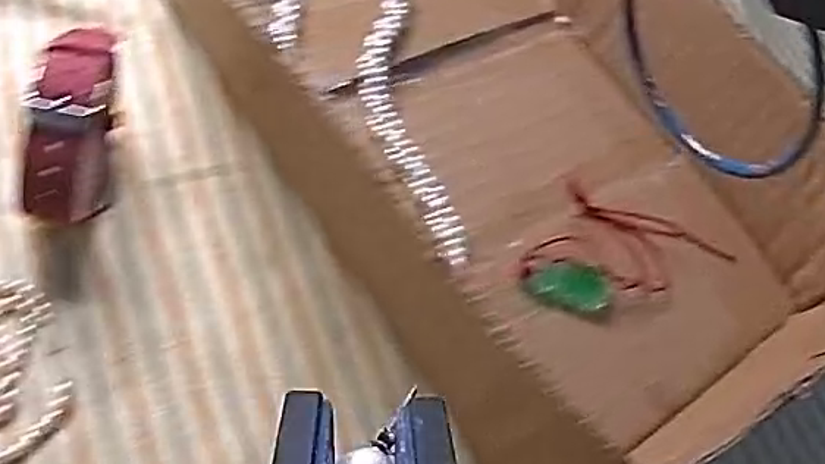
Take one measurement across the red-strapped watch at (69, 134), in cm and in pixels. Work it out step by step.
Physical size ≈ 5.4 cm
Edge pixels: (68, 224), (72, 30)
Apparent size = √((72 − 68)² + (224 − 30)²) = 194 px
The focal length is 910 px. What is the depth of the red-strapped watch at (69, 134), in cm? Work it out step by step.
Distance = focal length × physical size ÷ apparent size = 910 × 5.4 ÷ 194 = 25.3 cm
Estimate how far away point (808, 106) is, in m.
0.309
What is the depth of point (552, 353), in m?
0.285
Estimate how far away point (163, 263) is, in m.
0.272
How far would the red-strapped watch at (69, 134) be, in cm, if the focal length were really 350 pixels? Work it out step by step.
Distance = focal length × physical size ÷ apparent size = 350 × 5.4 ÷ 194 = 9.7 cm
